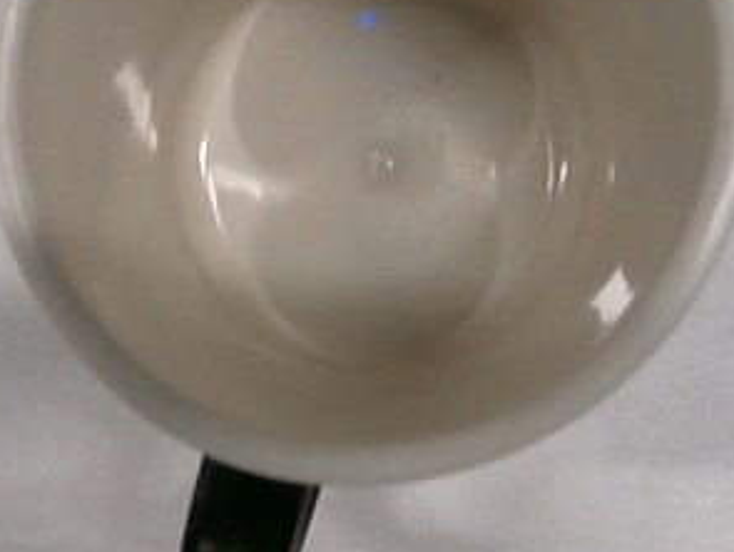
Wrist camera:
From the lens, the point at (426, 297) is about 200 mm away.
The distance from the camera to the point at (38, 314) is 204 mm.
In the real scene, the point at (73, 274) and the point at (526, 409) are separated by 87 mm, point to point.
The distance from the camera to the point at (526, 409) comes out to 183 mm.
